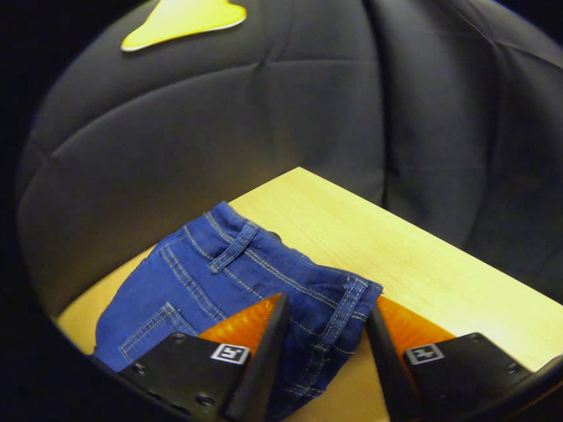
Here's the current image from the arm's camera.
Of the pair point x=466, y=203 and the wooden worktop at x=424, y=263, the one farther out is point x=466, y=203.
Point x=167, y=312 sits 15.0 centimeters from the camera.
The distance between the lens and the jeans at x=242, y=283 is 17.0 centimeters.
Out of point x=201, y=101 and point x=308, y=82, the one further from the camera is point x=308, y=82.
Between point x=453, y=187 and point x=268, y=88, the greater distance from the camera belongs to point x=453, y=187.
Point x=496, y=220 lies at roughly 33.1 centimeters from the camera.
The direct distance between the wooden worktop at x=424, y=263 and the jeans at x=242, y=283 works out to 18.4 centimeters.
